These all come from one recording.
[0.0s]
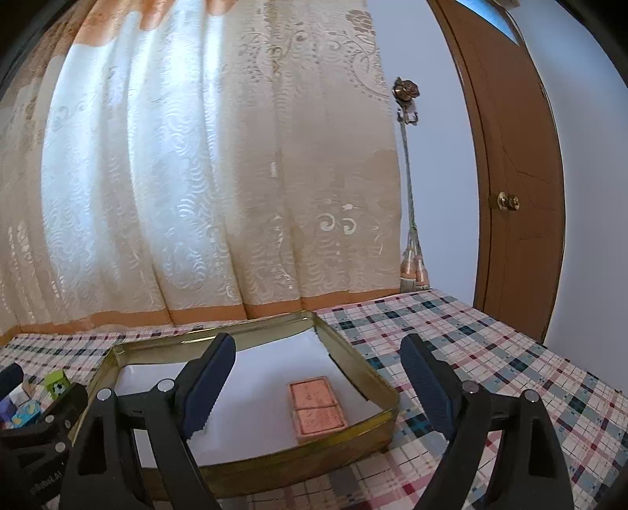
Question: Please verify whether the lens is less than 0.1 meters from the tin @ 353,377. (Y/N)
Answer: N.

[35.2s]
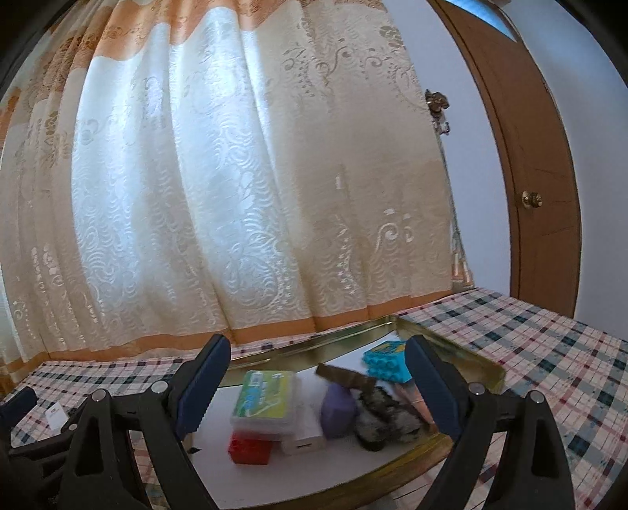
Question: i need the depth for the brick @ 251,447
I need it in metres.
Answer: The brick @ 251,447 sits about 0.155 meters away.

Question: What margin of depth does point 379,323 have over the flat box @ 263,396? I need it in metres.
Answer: By about 0.140 meters.

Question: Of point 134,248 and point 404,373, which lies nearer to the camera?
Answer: Point 404,373 is closer to the camera.

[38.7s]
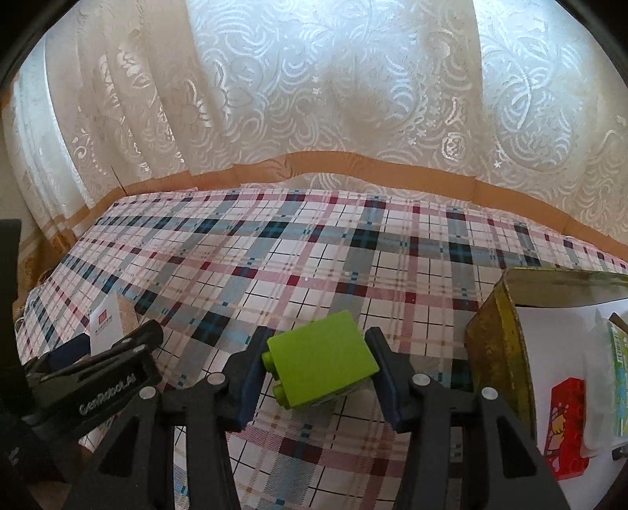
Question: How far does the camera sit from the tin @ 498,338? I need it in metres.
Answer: Approximately 0.090 meters.

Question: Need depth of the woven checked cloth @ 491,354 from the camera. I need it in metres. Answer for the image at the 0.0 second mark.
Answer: Approximately 0.247 meters.

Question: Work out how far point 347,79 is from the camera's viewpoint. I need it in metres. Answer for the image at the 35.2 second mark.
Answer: Roughly 0.324 meters.

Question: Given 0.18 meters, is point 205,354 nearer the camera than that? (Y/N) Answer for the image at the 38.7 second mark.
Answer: Y.

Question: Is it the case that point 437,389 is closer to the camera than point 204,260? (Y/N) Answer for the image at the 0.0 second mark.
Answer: Y.

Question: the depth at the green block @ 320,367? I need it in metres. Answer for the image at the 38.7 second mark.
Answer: Roughly 0.087 meters.

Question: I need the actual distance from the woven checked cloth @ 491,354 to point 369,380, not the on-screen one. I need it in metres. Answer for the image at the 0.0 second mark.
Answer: The distance is about 0.191 meters.

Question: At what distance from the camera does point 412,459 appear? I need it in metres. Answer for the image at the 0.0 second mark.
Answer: It's about 0.139 meters away.

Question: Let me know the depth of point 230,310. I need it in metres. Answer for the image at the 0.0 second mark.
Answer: Roughly 0.407 meters from the viewpoint.

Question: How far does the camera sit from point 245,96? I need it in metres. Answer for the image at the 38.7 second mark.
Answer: Its depth is about 0.199 meters.

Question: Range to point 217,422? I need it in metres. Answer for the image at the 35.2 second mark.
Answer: I'd estimate 0.206 meters.

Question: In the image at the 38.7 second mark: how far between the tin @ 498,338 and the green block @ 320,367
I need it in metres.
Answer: It's about 0.087 meters.

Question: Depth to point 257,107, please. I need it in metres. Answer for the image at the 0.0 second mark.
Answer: Looks like 0.315 meters.

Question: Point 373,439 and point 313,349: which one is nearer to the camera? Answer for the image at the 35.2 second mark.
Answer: Point 373,439 is closer to the camera.

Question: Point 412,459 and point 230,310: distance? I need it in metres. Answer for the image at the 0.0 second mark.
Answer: 0.362 meters or so.

